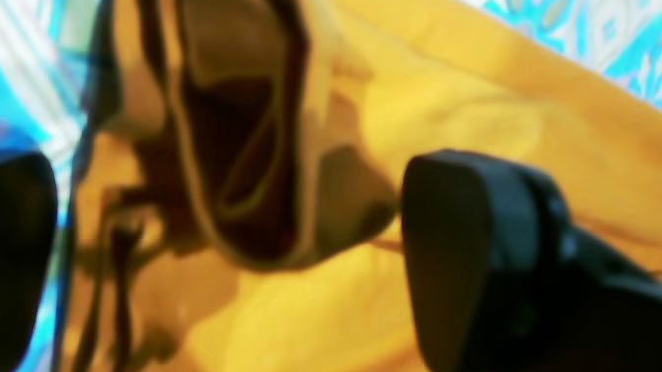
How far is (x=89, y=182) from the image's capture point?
0.315ft

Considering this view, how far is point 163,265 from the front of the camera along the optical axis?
0.106 meters

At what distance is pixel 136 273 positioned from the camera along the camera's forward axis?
10.2 centimetres

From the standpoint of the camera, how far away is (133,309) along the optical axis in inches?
4.02

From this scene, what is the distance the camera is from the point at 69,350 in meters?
0.096
